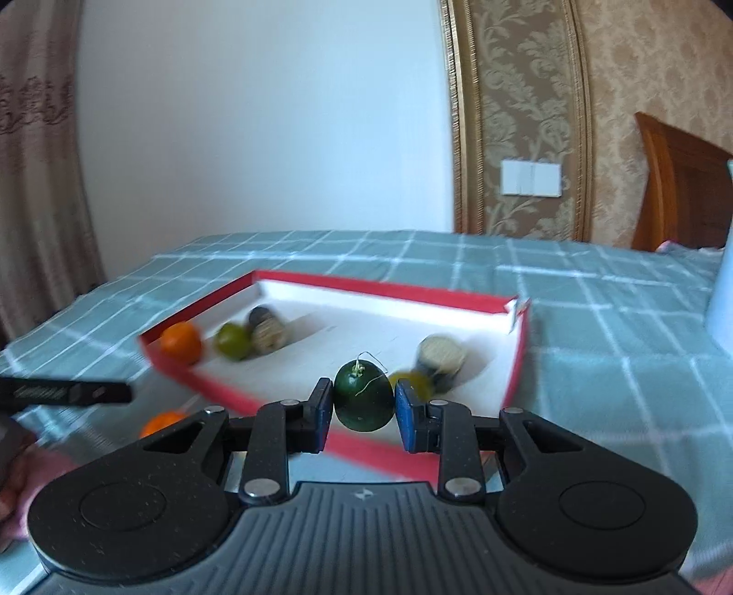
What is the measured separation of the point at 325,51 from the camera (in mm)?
718

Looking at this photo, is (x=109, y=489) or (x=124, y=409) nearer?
(x=109, y=489)

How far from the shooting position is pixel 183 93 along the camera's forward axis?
30.38 inches

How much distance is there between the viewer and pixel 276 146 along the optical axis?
0.84m

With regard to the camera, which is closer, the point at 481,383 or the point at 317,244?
the point at 481,383

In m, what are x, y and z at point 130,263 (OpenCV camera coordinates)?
(-0.822, -0.147, 1.003)

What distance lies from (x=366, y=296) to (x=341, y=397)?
0.23m

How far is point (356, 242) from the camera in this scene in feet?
1.99

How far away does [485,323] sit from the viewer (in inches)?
12.00

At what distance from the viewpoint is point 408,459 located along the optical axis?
0.507 ft

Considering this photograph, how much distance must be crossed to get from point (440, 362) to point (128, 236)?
1160mm

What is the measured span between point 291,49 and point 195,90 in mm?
306

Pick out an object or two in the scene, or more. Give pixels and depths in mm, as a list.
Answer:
- red box (518, 362): 214 mm
- dark green fruit (364, 402): 132 mm

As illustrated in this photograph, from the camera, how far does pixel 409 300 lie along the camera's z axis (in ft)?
1.10

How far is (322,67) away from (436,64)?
0.30m

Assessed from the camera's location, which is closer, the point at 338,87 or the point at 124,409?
the point at 124,409

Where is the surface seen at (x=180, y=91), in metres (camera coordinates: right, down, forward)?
(-0.545, -0.639, 0.768)

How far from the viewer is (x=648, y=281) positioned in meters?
0.38
